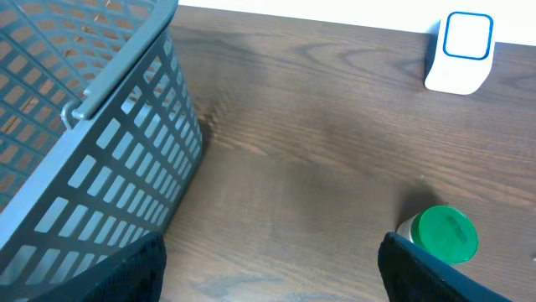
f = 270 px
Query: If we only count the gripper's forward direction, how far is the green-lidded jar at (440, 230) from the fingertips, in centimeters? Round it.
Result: 17 centimeters
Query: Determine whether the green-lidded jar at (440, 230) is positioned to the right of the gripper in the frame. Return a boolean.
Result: true
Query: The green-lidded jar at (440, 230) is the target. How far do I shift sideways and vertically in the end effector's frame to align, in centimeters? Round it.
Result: 20 centimeters right and 15 centimeters down
